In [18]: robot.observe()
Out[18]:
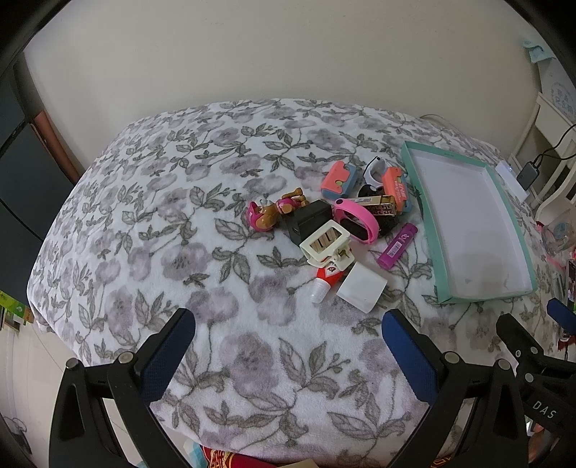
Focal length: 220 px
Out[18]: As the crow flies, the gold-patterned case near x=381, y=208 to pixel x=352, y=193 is 7.4 cm.
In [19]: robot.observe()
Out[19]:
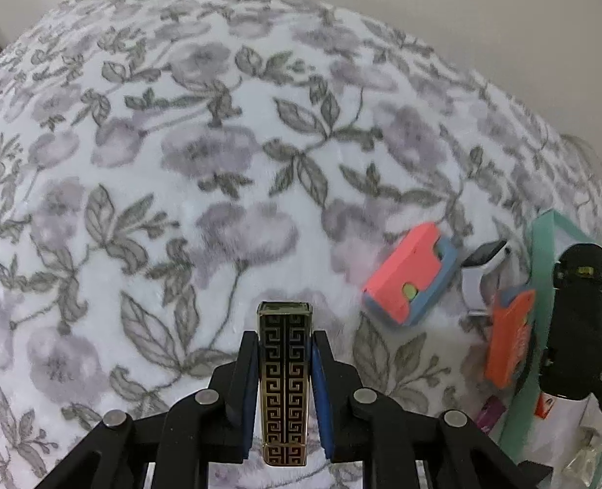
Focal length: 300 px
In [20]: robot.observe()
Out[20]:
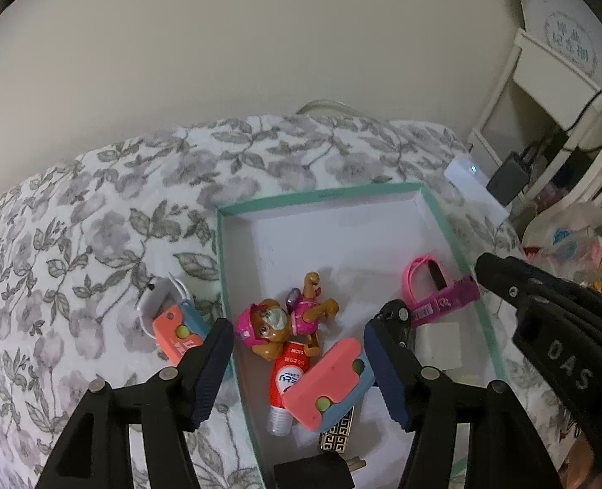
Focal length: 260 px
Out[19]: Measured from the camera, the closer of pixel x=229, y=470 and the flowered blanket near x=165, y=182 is pixel x=229, y=470.
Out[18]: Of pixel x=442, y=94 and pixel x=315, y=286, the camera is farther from pixel x=442, y=94.
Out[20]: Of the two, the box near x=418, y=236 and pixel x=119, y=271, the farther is the box near x=418, y=236.
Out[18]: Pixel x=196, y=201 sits 34.5 cm from the camera.
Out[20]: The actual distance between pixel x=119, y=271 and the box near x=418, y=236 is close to 33.0 cm.
